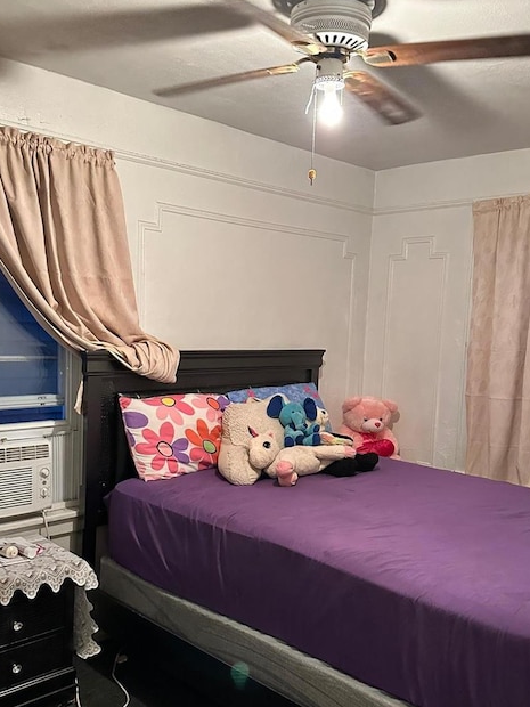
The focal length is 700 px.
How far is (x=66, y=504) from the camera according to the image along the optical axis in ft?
10.8

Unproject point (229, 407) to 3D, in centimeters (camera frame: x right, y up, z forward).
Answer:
(-17, -26, 336)

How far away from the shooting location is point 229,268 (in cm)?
396

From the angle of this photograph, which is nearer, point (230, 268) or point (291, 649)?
point (291, 649)

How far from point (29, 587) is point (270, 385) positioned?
1916 millimetres

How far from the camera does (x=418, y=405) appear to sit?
455 cm

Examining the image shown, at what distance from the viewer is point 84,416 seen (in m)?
3.22

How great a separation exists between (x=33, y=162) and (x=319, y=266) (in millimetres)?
1961

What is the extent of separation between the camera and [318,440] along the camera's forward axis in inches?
139

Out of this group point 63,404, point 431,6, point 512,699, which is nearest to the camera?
point 512,699

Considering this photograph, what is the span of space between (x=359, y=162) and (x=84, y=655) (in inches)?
130

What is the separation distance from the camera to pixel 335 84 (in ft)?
7.73

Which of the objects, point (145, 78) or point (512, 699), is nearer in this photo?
point (512, 699)

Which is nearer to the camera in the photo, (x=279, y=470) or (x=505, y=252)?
(x=279, y=470)

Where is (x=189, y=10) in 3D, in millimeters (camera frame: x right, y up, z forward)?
(-253, 1158, 2436)

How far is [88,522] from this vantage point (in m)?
3.22

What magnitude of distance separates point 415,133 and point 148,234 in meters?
1.54

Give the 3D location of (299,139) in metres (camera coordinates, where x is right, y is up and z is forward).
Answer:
(0.20, 1.23, 4.07)

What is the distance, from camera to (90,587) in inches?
107

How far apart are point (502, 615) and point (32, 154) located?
257 centimetres

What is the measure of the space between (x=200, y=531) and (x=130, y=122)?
2000 mm

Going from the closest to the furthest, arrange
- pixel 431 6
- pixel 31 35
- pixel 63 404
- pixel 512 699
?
1. pixel 512 699
2. pixel 431 6
3. pixel 31 35
4. pixel 63 404

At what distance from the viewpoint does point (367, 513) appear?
2.76m
